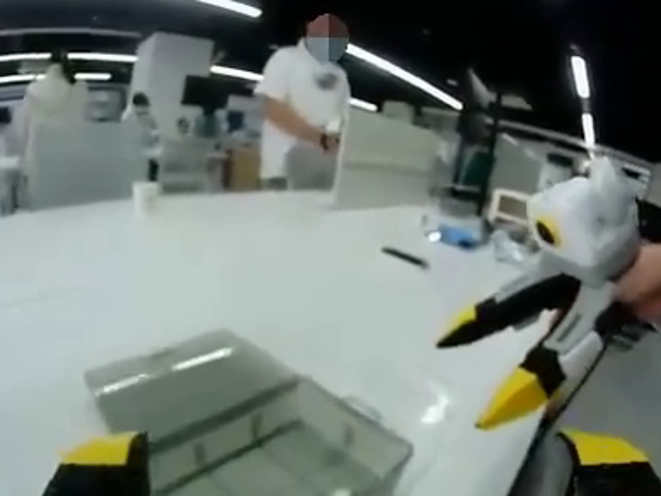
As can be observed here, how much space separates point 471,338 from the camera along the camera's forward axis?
297mm

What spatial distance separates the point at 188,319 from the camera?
0.430 meters

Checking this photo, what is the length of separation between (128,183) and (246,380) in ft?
3.804

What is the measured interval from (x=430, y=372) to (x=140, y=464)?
373mm

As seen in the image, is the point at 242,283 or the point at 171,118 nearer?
the point at 242,283

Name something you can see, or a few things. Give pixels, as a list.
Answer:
- clear dual guide fixture (247, 457)

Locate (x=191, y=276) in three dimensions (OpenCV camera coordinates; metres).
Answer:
(-0.224, 0.043, 0.555)

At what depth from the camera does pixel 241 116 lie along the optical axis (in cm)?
459.4

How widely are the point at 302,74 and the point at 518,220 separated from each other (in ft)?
3.710

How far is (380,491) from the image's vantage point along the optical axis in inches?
7.90

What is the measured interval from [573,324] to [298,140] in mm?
1478

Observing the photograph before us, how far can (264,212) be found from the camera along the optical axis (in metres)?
1.069

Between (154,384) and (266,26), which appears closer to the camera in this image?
(154,384)

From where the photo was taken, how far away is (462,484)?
236 millimetres

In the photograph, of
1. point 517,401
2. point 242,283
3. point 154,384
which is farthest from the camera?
point 242,283

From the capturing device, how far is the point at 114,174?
113.1cm

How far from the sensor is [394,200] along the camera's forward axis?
148.5 cm

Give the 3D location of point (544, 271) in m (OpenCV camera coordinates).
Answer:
(0.178, 0.017, 0.265)
